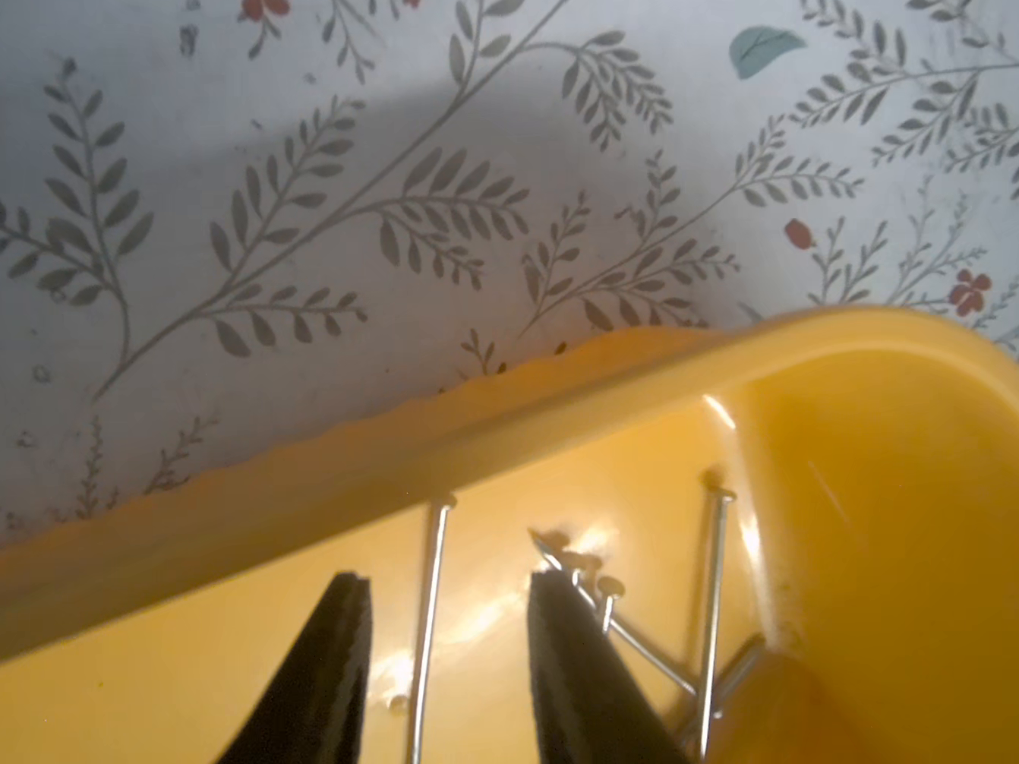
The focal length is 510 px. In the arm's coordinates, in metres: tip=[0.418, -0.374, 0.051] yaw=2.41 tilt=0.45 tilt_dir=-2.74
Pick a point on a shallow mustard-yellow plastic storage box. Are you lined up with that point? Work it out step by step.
Shallow mustard-yellow plastic storage box: pixel (800, 408)
Spot straight below the gripper: (417, 519)
Gap right in the picture ≈ 0.088 m
Gap up in the picture ≈ 0.026 m
Picture right, in the arm's axes = (cos(yaw), sin(yaw)) = (cos(2.41), sin(2.41)) = (-0.744, 0.668)
Picture up, in the arm's axes = (-sin(yaw), cos(yaw)) = (-0.668, -0.744)
Move = gap right · picture right + gap up · picture up = 0.088 · (-0.744, 0.668) + 0.026 · (-0.668, -0.744) = (-0.083, 0.039) m
New position = tip + move = (0.418, -0.374) + (-0.083, 0.039) = (0.335, -0.335) m
Distance to move = √((-0.083)² + 0.039²) = 0.092 m
Lined up (within 0.02 m)? 0.092 ≥ 0.02, so no
